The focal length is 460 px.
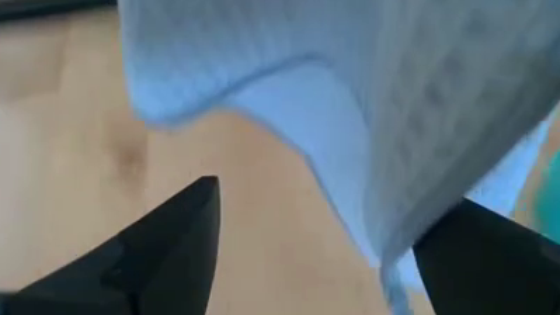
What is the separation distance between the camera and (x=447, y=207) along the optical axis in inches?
3.54

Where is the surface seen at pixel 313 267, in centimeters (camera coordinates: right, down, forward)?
(2.5, 8.3, 35.2)

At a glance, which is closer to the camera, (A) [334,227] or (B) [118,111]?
(A) [334,227]

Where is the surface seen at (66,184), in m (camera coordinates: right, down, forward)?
(-0.190, 0.024, 0.405)

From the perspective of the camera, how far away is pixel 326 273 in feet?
1.15

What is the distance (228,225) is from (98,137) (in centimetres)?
15.7

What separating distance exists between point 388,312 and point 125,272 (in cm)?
29.9

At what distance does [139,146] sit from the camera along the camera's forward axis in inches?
16.44

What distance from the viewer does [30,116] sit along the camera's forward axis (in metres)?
0.45

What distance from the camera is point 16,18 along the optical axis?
507mm

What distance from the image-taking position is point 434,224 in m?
0.09

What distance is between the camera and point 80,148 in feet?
1.39

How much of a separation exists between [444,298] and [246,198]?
298 millimetres

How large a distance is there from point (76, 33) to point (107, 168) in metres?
0.18

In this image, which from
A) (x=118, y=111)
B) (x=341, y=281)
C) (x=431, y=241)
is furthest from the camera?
(x=118, y=111)

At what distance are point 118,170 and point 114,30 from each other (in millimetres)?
177

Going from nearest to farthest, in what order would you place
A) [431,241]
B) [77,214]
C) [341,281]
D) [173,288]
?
1. [173,288]
2. [431,241]
3. [341,281]
4. [77,214]

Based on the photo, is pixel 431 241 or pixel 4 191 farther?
pixel 4 191

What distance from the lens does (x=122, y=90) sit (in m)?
0.45

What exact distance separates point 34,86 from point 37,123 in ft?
0.16

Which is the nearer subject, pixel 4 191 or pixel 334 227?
pixel 334 227

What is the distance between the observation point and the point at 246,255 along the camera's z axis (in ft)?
1.19

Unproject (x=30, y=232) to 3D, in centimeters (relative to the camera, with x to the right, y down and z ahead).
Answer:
(-21.1, 6.3, 38.7)
